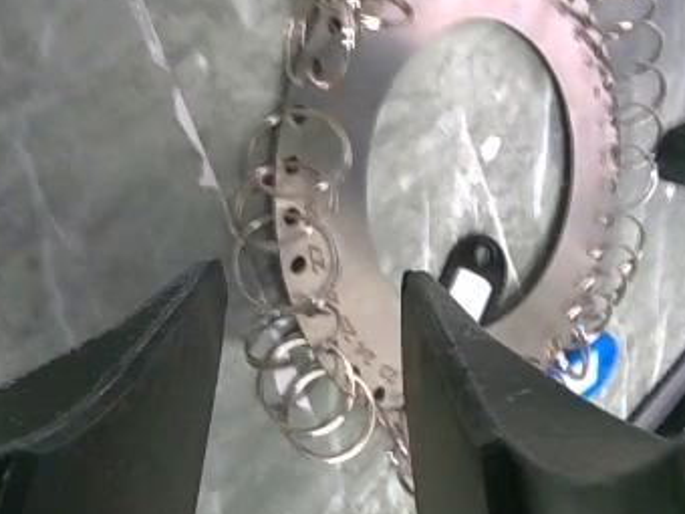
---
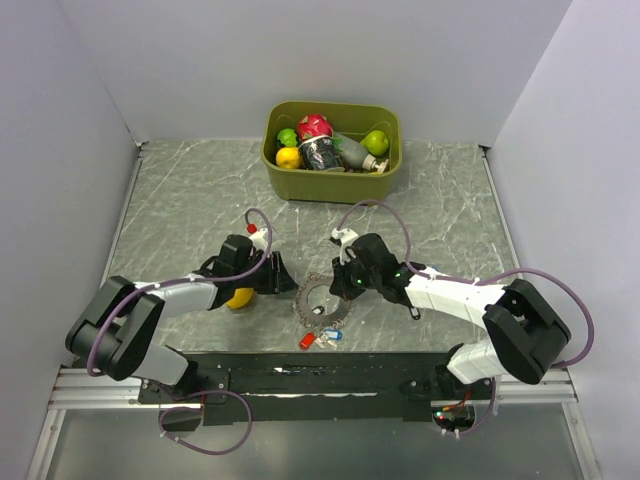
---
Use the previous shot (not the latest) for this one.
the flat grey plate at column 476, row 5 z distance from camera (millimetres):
210
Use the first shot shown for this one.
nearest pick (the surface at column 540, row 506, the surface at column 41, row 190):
surface at column 540, row 506
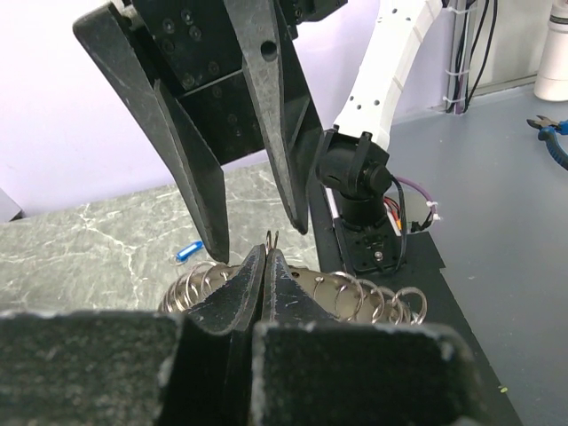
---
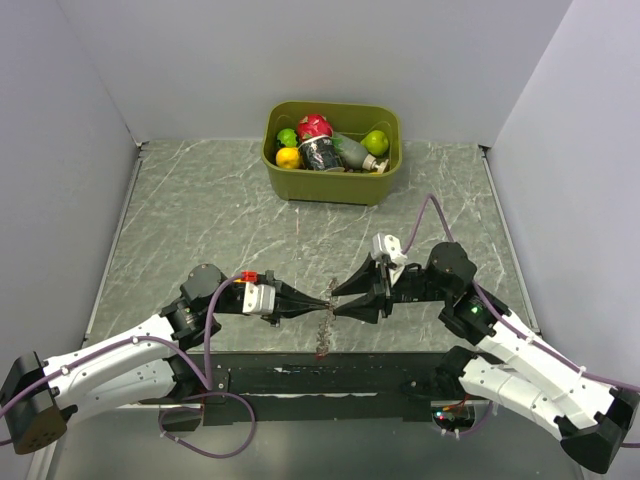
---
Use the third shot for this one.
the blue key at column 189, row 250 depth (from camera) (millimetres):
569
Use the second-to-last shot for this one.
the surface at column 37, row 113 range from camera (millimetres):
678
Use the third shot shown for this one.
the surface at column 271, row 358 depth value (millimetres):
32
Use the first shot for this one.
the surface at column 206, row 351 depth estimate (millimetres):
135
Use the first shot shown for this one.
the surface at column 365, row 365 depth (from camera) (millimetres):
209
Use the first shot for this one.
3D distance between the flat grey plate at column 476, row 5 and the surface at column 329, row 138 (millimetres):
61
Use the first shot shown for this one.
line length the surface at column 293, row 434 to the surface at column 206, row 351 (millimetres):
71
